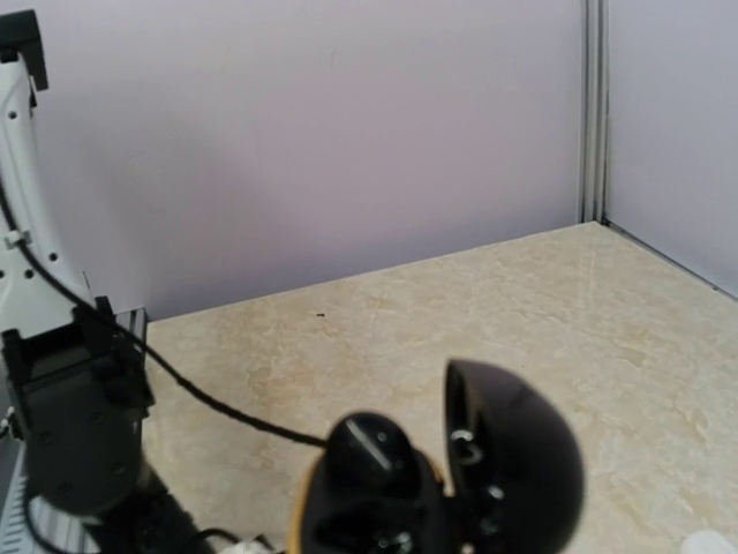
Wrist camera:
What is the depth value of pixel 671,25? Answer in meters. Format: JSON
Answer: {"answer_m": 0.697}
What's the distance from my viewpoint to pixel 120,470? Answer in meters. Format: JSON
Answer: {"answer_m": 0.260}
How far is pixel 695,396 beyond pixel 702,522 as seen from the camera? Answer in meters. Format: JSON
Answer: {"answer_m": 0.128}
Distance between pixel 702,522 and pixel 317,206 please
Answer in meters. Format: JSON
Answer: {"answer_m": 0.618}
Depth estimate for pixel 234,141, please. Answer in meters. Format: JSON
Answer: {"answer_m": 0.761}
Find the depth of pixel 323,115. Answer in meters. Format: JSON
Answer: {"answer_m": 0.782}
